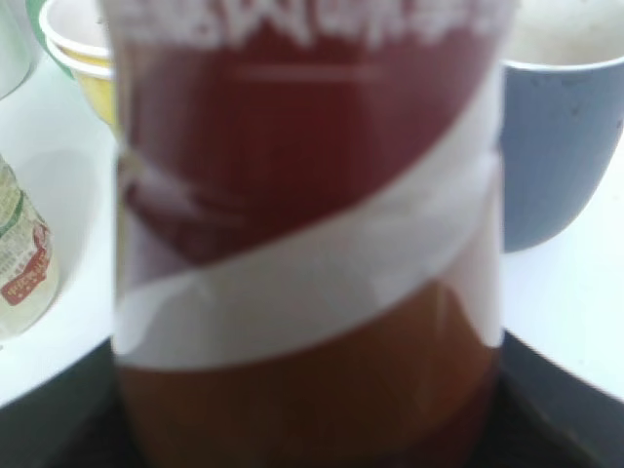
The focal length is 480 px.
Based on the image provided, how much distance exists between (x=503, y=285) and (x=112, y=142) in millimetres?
192

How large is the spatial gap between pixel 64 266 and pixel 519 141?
6.70 inches

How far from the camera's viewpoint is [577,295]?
0.179 meters

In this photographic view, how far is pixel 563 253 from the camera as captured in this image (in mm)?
192

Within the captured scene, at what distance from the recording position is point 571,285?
18.2 centimetres

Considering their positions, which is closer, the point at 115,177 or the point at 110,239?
the point at 110,239

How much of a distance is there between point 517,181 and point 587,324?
60mm

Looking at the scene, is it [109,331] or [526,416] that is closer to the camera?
[526,416]

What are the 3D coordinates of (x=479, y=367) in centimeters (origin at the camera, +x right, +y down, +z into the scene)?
(2.7, 2.5, 8.0)

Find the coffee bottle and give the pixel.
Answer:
[307, 235]

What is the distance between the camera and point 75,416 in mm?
66

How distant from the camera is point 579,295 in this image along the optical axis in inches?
7.04

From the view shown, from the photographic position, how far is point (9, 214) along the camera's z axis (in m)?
0.146

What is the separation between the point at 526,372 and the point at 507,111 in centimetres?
8.7

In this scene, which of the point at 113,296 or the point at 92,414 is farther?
the point at 113,296

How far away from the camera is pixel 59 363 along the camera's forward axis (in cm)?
16.1

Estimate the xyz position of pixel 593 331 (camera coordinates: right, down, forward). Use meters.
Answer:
(0.098, 0.040, 0.169)

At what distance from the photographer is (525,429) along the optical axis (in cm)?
6.2
